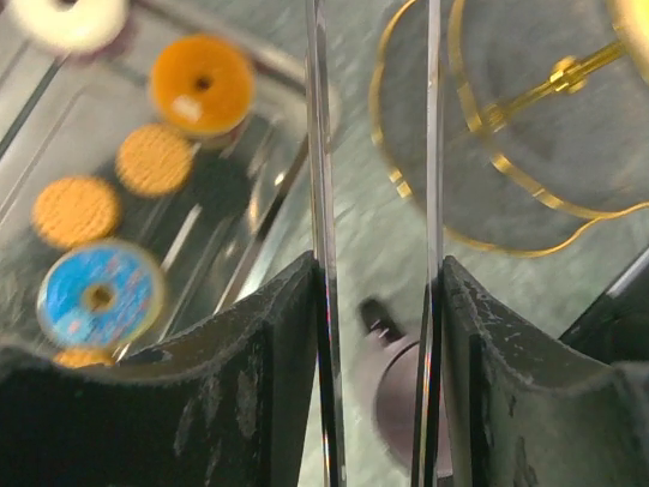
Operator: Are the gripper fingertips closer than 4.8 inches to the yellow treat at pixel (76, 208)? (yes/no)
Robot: no
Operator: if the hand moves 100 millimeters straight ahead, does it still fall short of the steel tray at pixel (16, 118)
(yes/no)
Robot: yes
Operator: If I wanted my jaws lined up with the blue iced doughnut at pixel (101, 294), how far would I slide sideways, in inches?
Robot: left: 7.3 inches
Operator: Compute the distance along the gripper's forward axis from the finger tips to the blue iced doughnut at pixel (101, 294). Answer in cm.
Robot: about 7.9 centimeters
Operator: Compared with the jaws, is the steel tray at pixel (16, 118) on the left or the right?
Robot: left
